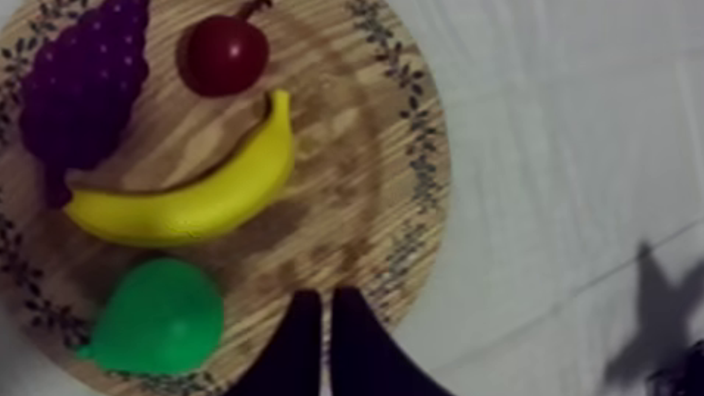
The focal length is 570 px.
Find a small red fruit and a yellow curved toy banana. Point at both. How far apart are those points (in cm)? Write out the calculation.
Small red fruit: pixel (226, 58), depth ~ 32.1 cm
Yellow curved toy banana: pixel (193, 200), depth ~ 32.5 cm
Difference across the image ~ 8.5 cm
Depth difference = 32.5 - 32.1 = 0.4 cm
Total distance = sqrt(difference across the image**2 + depth difference**2) = sqrt(8.5**2 + 0.4**2) = 8.5 cm
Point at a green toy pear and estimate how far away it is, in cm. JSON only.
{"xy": [164, 320], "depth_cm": 29.6}
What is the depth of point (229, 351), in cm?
36.3
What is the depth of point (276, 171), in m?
0.342
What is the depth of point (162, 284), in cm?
30.3
